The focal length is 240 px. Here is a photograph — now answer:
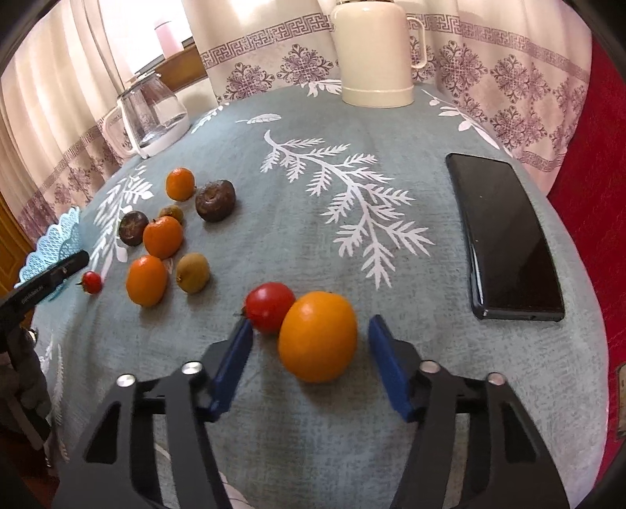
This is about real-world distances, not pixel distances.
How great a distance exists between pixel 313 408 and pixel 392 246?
109 mm

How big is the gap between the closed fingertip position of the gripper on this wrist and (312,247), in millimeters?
57

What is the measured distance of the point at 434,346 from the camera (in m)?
0.107

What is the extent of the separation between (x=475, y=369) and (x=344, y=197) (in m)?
0.155

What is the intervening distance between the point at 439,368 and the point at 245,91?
685mm

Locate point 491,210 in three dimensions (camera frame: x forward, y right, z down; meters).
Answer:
(0.141, 0.136, -0.035)

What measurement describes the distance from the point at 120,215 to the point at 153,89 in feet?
1.028

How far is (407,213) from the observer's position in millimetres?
166

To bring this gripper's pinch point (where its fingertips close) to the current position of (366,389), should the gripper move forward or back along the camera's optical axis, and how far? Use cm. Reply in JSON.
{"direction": "back", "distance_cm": 2.6}

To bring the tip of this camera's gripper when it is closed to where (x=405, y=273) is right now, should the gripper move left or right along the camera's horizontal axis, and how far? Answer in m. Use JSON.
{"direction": "right", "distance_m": 0.056}

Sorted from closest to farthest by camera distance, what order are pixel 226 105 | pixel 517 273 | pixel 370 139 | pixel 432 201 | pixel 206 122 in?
pixel 517 273, pixel 432 201, pixel 370 139, pixel 206 122, pixel 226 105

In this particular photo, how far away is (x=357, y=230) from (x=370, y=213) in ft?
0.064

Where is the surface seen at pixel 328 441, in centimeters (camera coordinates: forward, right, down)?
(8.9, 0.8, 8.6)

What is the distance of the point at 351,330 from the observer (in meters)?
0.103

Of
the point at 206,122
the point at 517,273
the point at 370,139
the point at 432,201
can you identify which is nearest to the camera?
the point at 517,273

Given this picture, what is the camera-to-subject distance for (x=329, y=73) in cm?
45.5

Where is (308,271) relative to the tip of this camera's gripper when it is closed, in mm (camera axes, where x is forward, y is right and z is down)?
(25, -3, -28)

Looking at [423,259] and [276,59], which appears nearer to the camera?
[423,259]

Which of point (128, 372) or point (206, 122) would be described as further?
point (206, 122)

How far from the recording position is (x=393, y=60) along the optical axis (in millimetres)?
246

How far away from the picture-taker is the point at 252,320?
0.403ft

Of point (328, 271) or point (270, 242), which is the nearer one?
point (328, 271)

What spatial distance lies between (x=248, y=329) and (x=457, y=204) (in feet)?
0.566

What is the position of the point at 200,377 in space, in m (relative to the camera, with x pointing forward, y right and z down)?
(0.069, -0.038, 0.041)

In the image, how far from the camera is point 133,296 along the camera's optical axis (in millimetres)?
149

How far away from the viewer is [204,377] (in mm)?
71

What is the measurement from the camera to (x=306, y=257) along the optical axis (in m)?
0.161
